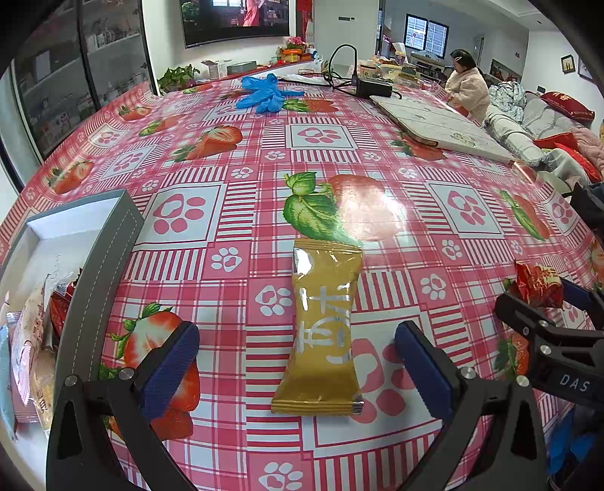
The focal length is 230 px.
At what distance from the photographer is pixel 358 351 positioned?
105 mm

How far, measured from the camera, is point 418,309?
0.12m

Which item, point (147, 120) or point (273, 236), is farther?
point (147, 120)

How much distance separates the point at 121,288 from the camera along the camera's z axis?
0.397 feet

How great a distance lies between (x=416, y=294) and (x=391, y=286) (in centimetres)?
1.7

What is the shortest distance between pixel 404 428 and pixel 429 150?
0.28 m

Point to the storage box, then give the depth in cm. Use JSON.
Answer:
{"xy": [102, 283], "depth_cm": 10.7}

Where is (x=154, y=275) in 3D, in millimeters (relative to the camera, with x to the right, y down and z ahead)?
(-91, 11, 128)

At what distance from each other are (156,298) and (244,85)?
432 millimetres

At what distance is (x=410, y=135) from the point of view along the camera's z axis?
243mm

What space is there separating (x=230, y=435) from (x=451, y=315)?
0.442 ft

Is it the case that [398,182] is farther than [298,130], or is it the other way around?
[298,130]

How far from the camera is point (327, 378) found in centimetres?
8.5

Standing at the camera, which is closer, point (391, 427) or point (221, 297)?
point (391, 427)

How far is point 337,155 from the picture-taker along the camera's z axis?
0.678 feet

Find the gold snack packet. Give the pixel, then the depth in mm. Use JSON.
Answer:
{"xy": [321, 332], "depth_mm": 95}

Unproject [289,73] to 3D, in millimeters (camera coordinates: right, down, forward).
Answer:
(-90, -2320, 2237)

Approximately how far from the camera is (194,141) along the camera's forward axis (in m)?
0.23

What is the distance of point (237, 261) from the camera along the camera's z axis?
13.5 centimetres

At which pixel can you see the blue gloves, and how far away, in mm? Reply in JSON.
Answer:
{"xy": [264, 96], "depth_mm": 297}

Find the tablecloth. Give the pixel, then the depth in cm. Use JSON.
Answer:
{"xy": [264, 159], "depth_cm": 20.2}
